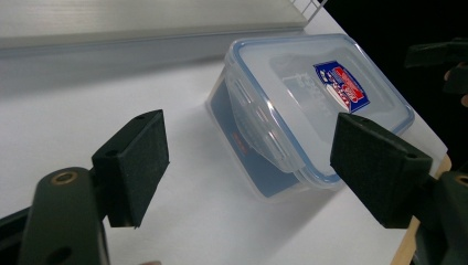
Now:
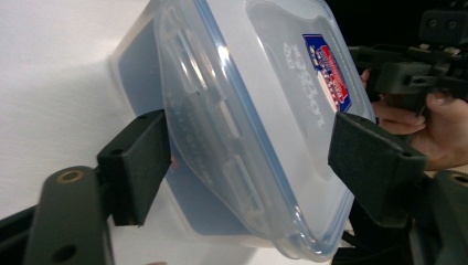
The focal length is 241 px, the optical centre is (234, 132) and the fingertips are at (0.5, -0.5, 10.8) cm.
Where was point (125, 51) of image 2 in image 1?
[213, 97]
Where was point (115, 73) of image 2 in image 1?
[209, 109]
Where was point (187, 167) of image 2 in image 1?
[252, 148]
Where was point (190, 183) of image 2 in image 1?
[254, 158]
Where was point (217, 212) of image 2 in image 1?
[273, 172]
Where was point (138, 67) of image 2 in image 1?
[221, 103]
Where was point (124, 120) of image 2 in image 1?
[215, 132]
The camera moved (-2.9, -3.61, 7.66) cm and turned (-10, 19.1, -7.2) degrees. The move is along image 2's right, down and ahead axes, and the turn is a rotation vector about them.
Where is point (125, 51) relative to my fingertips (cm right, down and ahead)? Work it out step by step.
In image 1: (213, 97)
Lens distortion: small, but the shift is too small to rely on once the turn is undone
Depth: about 11.0 cm
Right of the camera = (x - centre x) * depth / focal length = (125 - 234) * 11.0 / 241 = -5.0 cm
Down from the camera = (y - centre y) * depth / focal length = (51 - 132) * 11.0 / 241 = -3.7 cm
Offset = (right, down, depth) - fingertips = (-5.0, -3.7, 11.0) - (0.5, -0.5, 10.8) = (-5.5, -3.2, 0.2) cm
Between the fingers? no
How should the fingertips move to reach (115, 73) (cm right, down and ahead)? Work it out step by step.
In image 1: (209, 109)
Lens distortion: small
Corrected for the turn = (209, 109) rotated by (10, -19.1, 7.2) degrees = (125, 52)
Disparity in y = 52 - 73 = -21 px
Pixels from centre = 52 - 132 = -80 px
Depth = (focal length * move down - pixels from centre * move ahead) / disparity = (241 * (-3.61) - (-80) * 7.66) / (-21) = (-870.01 - (-612.8)) / (-21) = -257.21 / (-21) = 12.2 cm
Right of the camera = (x - centre x) * depth / focal length = (115 - 234) * 12.2 / 241 = -6.0 cm
Down from the camera = (y - centre y) * depth / focal length = (73 - 132) * 12.2 / 241 = -3.0 cm
Offset = (right, down, depth) - fingertips = (-6.0, -3.0, 12.2) - (0.5, -0.5, 10.8) = (-6.5, -2.5, 1.4) cm
Between the fingers? no
